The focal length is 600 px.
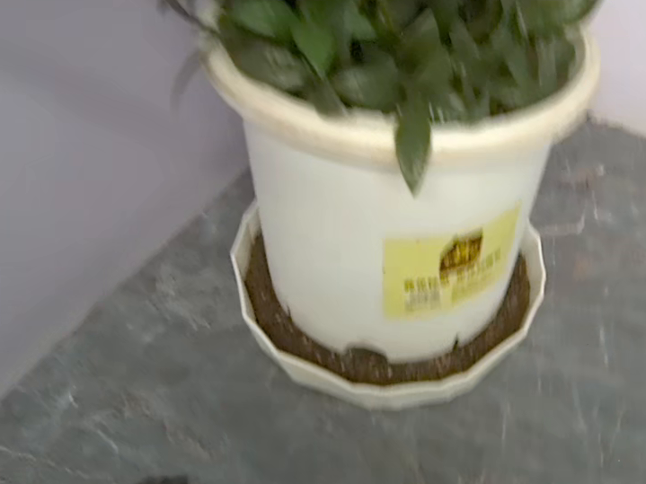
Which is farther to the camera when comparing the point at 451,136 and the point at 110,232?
the point at 110,232

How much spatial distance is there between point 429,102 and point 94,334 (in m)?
0.209

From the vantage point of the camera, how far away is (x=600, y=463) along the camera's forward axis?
0.267m

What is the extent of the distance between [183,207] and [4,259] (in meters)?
0.099

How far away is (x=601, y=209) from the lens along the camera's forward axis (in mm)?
375

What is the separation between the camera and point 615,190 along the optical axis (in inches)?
15.25

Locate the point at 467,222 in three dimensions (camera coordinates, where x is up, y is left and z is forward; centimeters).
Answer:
(0.8, -5.9, 23.6)

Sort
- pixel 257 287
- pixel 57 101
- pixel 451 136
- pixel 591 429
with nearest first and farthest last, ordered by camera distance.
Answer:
pixel 451 136 → pixel 591 429 → pixel 57 101 → pixel 257 287

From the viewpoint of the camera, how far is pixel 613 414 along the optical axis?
282 mm

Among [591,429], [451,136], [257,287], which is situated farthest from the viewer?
[257,287]

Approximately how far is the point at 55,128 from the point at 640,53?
389 mm

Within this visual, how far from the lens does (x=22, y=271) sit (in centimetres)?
31.8

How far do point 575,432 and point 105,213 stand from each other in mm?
256

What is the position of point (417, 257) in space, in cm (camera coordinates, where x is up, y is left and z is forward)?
(-0.5, -4.0, 24.7)

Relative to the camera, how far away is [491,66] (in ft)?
0.681

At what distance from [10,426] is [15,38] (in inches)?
6.02

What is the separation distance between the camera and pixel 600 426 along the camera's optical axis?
27.8 centimetres

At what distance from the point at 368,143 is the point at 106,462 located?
177 millimetres

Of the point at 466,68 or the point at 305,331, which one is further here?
the point at 305,331

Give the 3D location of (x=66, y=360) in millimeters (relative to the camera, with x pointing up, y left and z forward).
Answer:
(-48, 112, 322)

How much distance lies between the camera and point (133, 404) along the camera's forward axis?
0.304 meters

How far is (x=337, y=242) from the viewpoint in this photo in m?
0.251

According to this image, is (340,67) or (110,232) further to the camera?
(110,232)
